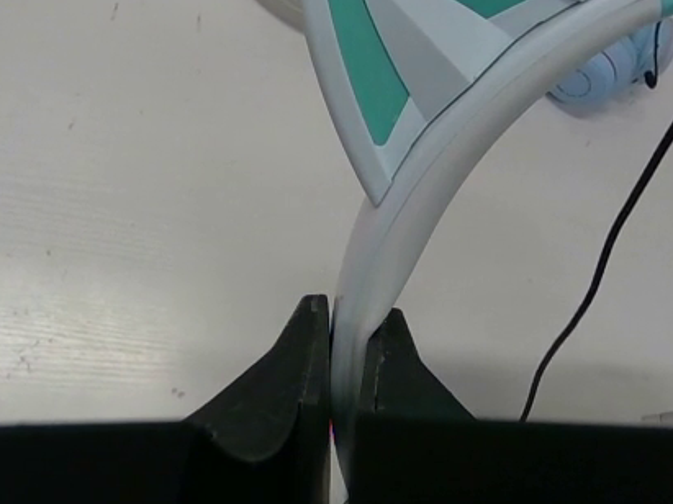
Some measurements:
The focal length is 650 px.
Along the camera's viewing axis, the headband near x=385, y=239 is 11.4 cm out.
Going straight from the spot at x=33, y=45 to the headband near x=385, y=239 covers 46.9 cm.
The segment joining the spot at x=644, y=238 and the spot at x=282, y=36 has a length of 38.7 cm.
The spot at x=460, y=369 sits 52.1 cm from the camera.
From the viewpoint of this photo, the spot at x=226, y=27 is 53.6 cm away.
